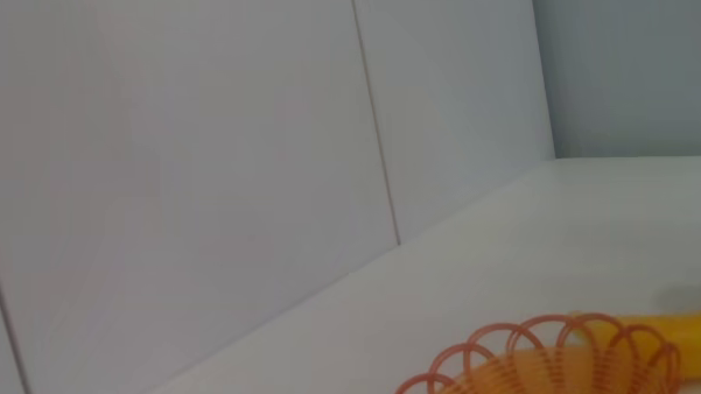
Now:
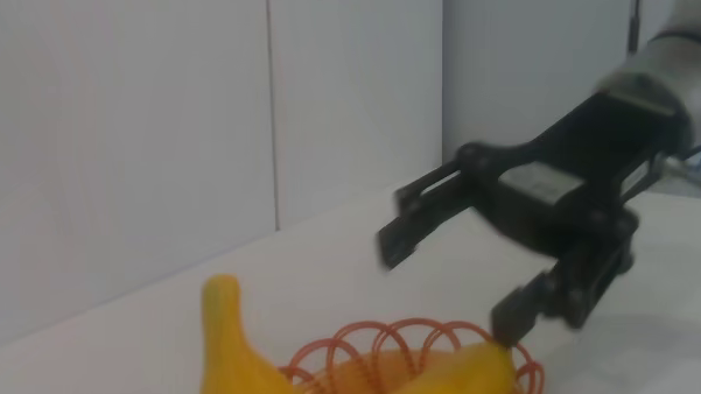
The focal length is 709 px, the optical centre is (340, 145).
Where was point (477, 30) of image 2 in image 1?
[570, 19]
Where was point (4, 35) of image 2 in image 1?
[134, 104]
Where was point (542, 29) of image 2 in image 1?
[638, 7]
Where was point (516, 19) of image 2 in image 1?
[608, 1]
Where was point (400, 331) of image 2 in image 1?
[532, 329]
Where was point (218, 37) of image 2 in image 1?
[317, 72]
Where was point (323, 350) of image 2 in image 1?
[459, 354]
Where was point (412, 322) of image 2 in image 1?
[542, 319]
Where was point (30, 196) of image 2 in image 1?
[175, 243]
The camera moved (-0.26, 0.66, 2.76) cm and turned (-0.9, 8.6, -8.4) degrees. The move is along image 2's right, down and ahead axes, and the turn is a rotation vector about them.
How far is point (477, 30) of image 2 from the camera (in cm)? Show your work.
Match in image 1: (570, 19)
Lens distortion: small
Without the rotation = (570, 19) rotated by (0.9, -8.6, 8.4) degrees = (474, 39)
Disparity in y = 39 - 30 = 9 px, too small to triangulate
Estimated depth ~ 92.9 cm
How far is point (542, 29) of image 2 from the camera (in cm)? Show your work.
Match in image 1: (638, 7)
Lens distortion: small
Without the rotation = (638, 7) rotated by (0.9, -8.6, 8.4) degrees = (537, 38)
Disparity in y = 38 - 29 = 9 px, too small to triangulate
Estimated depth ~ 88.4 cm
